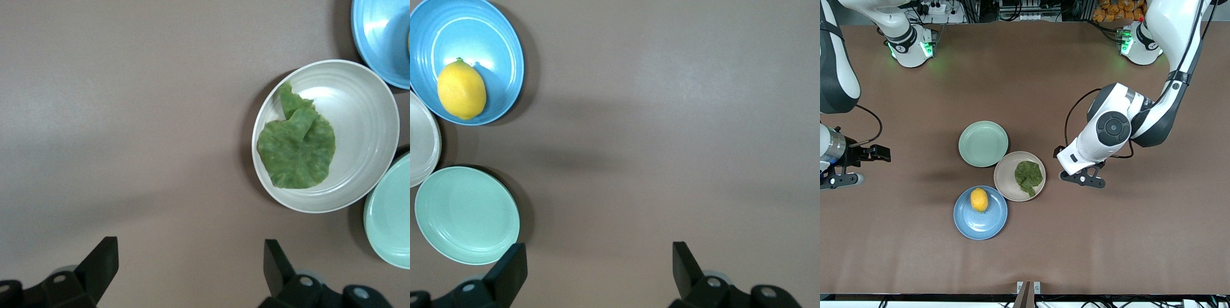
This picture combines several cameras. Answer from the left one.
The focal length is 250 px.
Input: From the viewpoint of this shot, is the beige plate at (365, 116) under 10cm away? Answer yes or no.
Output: no
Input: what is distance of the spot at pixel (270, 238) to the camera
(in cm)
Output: roughly 36.9cm
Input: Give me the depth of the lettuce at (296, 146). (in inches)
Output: roughly 12.6in
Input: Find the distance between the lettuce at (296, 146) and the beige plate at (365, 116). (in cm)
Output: roughly 10.6cm
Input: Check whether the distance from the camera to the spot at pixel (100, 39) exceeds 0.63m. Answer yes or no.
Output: no
